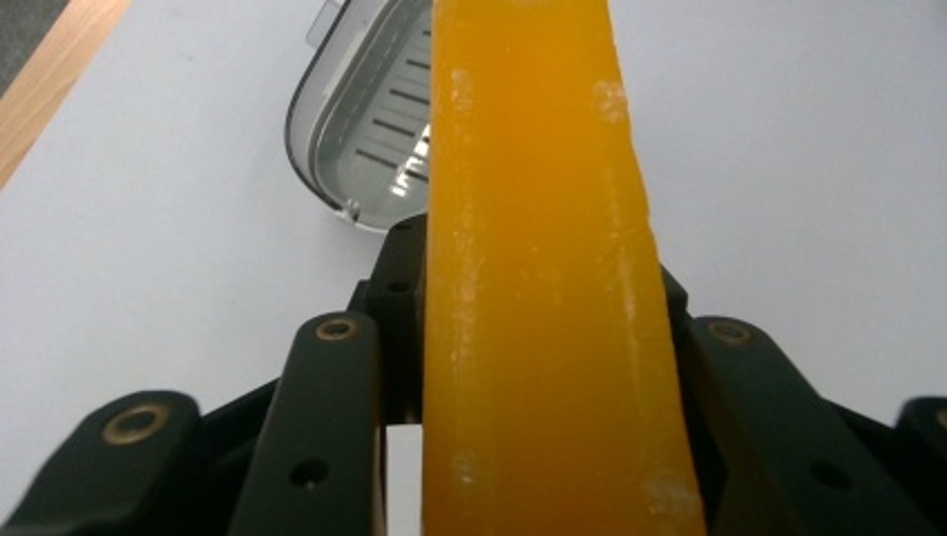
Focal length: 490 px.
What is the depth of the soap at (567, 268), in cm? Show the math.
Real span ≈ 3.6 cm
Endpoints: (427, 268), (659, 268)
Apparent span = 659 − 427 = 232 px
Distance from the camera = focal length × real span ÷ apparent span = 490 × 3.6 ÷ 232 = 7.6 cm
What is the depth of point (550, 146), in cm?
8.2
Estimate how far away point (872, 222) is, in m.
0.23
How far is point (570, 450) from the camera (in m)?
0.07
